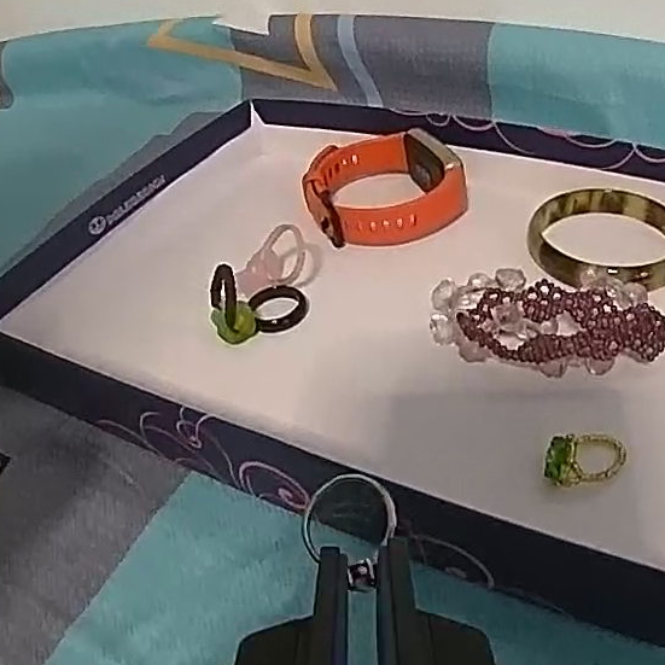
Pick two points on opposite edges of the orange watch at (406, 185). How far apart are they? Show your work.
True size ≈ 6.2 cm
Edges: (307, 206), (464, 174)
Apparent size = √((464 - 307)² + (206 - 174)²) = 160 px
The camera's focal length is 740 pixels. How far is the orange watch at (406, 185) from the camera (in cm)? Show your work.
Depth = focal length × true size / apparent size = 740 × 6.2 / 160 = 28.7 cm
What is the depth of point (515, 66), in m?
0.344
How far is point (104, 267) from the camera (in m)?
0.289
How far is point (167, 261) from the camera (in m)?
0.297
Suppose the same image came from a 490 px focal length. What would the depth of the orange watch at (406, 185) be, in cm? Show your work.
Depth = focal length × true size / apparent size = 490 × 6.2 / 160 = 19.0 cm
